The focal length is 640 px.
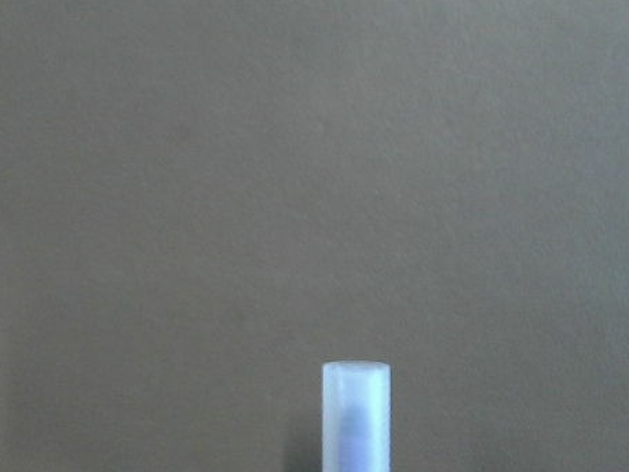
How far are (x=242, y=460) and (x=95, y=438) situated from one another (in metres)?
0.044

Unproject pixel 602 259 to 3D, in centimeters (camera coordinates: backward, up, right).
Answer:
(-18.7, -0.7, 8.4)

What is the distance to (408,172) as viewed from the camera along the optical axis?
19.0 centimetres

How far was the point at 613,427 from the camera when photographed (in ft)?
0.599

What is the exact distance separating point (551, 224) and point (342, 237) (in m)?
0.061

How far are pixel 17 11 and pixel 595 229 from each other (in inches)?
7.30

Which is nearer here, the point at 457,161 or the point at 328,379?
the point at 328,379

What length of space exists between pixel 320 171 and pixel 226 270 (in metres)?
0.041

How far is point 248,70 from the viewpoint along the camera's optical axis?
19.3cm

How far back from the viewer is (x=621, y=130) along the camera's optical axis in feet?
0.624

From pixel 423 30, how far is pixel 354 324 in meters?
0.090

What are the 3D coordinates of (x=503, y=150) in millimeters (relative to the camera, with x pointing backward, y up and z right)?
(-190, 25, 56)

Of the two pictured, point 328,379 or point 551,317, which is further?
point 551,317

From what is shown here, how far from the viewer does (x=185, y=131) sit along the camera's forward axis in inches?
7.56

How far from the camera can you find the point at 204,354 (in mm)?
186

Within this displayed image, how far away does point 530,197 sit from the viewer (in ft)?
0.620

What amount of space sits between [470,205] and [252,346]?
7.6 cm

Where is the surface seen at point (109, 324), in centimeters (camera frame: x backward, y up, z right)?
(-18.7, -2.6, -6.1)

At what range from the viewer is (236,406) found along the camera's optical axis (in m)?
0.184

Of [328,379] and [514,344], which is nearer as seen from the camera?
[328,379]

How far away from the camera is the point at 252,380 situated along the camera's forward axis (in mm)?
185
